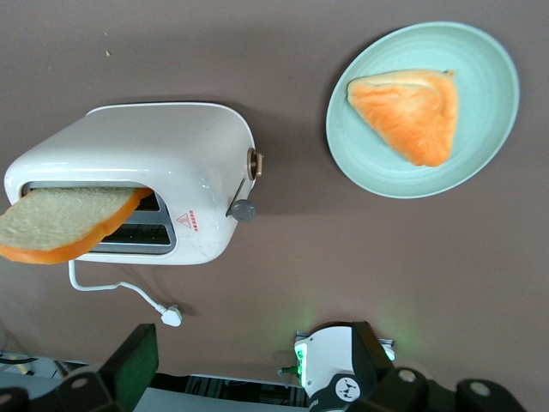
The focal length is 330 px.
Prompt: Give me the range from the camera to point (290, 121).
A) 10 centimeters
B) 41 centimeters
C) 21 centimeters
Response: B) 41 centimeters

Prompt: Give me the range from the camera to point (515, 116).
A) 35 centimeters
B) 60 centimeters
C) 100 centimeters
Response: A) 35 centimeters

Prompt: Give me the range from the camera to point (322, 254).
A) 110 centimeters
B) 476 centimeters
C) 53 centimeters
D) 228 centimeters
Response: C) 53 centimeters

Prompt: Give me the range from the camera to point (196, 58).
A) 38 centimeters
B) 13 centimeters
C) 23 centimeters
D) 8 centimeters
Response: A) 38 centimeters

Prompt: Give me the range from the camera to point (381, 297).
A) 29 centimeters
B) 15 centimeters
C) 111 centimeters
D) 56 centimeters
Response: D) 56 centimeters

Prompt: Give me the range from the camera to point (533, 46).
A) 12 centimeters
B) 24 centimeters
C) 33 centimeters
D) 17 centimeters
Response: C) 33 centimeters

